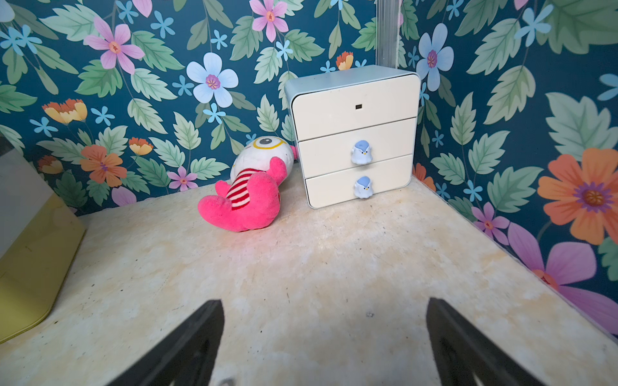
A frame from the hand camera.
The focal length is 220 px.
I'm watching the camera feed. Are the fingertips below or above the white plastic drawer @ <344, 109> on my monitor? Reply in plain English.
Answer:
The fingertips appear below the white plastic drawer @ <344, 109> in the shot.
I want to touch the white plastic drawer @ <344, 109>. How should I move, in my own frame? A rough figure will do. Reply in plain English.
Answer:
I'd say 3 centimeters to the right, 5 centimeters up and 24 centimeters forward.
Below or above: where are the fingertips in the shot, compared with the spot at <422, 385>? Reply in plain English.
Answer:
In the shot, the fingertips are above the spot at <422, 385>.
